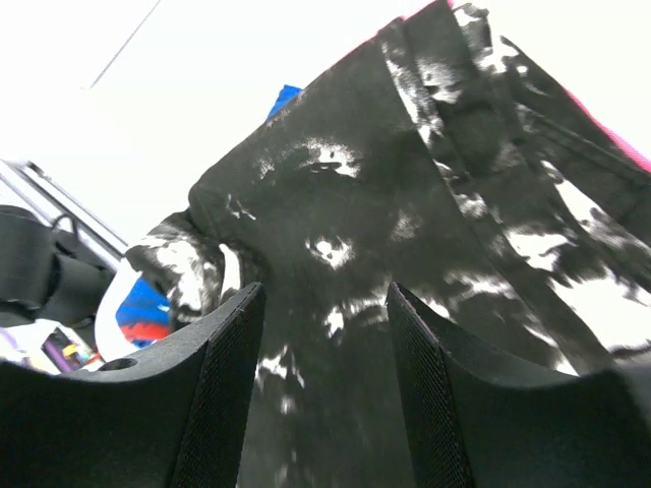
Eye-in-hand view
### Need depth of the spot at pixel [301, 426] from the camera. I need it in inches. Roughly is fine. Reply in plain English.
The spot at pixel [301, 426] lies at roughly 8 in from the camera.

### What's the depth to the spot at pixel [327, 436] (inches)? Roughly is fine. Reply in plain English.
In this image, the depth of the spot at pixel [327, 436] is roughly 8 in.

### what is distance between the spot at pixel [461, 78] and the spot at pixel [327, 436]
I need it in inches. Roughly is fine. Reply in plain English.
The distance of the spot at pixel [461, 78] from the spot at pixel [327, 436] is about 8 in.

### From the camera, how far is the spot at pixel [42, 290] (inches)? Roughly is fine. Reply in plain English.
The spot at pixel [42, 290] lies at roughly 13 in from the camera.

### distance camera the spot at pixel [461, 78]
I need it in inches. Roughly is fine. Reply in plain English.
The spot at pixel [461, 78] is at a depth of 8 in.

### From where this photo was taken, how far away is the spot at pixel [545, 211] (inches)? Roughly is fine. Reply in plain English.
The camera depth at the spot at pixel [545, 211] is 9 in.

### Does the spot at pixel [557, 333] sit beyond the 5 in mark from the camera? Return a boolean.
True

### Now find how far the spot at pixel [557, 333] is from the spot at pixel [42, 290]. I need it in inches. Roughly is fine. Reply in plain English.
Measured point to point, the spot at pixel [42, 290] and the spot at pixel [557, 333] are 14 in apart.

